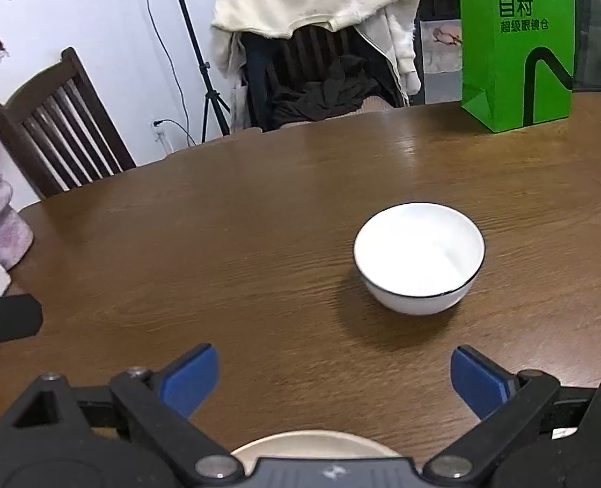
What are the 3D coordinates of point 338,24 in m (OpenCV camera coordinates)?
(0.109, -0.715, 1.158)

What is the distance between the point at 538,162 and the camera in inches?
19.01

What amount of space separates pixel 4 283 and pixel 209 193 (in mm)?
404

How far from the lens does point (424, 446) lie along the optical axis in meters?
0.273

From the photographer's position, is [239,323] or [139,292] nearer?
[239,323]

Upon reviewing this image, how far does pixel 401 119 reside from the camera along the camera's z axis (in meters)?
0.630

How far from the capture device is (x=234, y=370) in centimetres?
36.5

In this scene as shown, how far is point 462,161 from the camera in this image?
0.516 metres

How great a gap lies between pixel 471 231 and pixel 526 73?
0.344m

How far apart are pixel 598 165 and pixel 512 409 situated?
0.567m

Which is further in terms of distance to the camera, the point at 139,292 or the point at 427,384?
the point at 139,292

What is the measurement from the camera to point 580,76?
191.7 cm

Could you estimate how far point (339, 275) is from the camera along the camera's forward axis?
0.420m

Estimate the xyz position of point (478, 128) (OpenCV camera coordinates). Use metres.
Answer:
(0.279, -0.187, 0.571)

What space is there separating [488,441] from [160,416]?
62 millimetres

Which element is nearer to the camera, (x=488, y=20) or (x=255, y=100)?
(x=488, y=20)

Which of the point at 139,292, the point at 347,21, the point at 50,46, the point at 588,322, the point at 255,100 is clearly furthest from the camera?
the point at 255,100

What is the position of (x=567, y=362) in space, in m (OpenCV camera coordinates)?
(0.235, 0.105, 0.285)

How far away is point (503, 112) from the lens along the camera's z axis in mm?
533

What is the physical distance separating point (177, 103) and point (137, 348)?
5.126ft

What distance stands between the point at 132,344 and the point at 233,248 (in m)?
0.168

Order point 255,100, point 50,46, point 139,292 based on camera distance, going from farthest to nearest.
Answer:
1. point 255,100
2. point 50,46
3. point 139,292

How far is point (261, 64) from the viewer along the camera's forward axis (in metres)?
1.238
